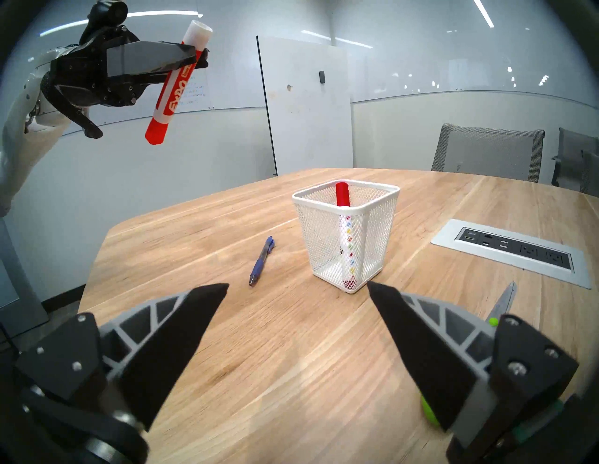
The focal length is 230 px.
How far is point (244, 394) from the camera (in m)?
0.163
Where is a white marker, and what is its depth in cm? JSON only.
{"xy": [177, 84], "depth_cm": 16.5}
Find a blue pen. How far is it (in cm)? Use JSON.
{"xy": [261, 260], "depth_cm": 33.8}
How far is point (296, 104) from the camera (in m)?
2.148
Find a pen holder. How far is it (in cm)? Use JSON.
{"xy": [347, 242], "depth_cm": 22.6}
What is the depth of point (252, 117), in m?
2.170
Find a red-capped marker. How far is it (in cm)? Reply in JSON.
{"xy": [342, 194], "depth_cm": 29.6}
